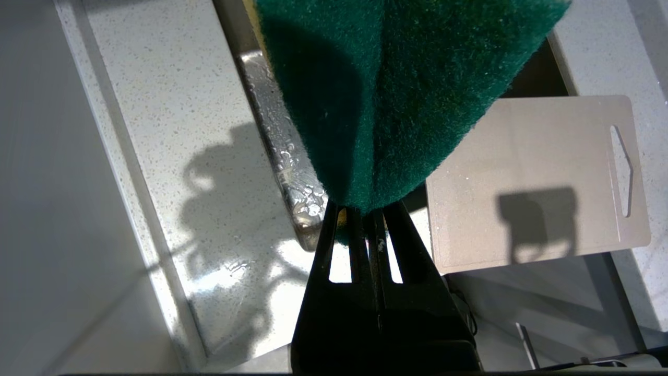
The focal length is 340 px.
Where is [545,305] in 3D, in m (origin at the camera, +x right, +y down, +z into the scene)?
(0.492, 0.261, 0.789)

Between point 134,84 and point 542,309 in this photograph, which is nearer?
point 134,84

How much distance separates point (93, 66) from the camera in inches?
12.97

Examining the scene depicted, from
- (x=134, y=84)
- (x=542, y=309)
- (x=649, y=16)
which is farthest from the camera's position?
(x=542, y=309)

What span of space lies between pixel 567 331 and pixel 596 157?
48.7 centimetres

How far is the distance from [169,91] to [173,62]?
3.3cm

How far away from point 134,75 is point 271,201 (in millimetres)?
193

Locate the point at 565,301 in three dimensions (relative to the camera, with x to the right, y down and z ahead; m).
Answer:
(0.492, 0.229, 0.719)

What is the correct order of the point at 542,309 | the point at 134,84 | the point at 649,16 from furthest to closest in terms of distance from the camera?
the point at 542,309, the point at 649,16, the point at 134,84

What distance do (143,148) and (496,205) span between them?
419 millimetres

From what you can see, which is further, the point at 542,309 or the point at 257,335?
the point at 542,309

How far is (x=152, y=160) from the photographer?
36.1 centimetres

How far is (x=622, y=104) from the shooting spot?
19.17 inches

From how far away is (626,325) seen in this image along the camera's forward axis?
23.15 inches

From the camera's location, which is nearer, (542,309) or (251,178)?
(251,178)

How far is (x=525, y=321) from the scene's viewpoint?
88.8cm

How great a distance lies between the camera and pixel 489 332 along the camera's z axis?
3.597 ft

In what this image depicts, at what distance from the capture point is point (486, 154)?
1.433 feet

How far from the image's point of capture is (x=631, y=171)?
0.48 m

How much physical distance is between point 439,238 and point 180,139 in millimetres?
317

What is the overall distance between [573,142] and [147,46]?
543 millimetres

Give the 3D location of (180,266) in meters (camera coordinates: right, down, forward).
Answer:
(-0.190, 0.090, 0.419)

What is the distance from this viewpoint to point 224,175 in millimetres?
374
